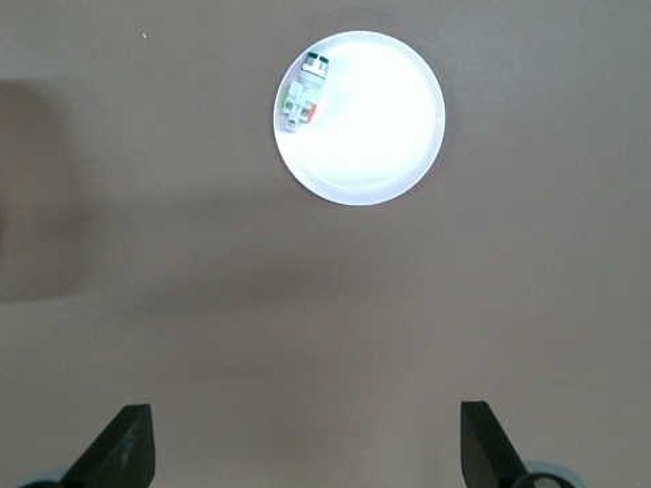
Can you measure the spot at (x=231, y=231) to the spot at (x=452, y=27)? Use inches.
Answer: 13.2 inches
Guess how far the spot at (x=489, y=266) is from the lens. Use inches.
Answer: 23.8 inches
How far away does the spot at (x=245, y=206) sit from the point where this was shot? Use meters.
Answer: 0.605 meters
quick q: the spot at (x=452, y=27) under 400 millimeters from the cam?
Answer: Nope
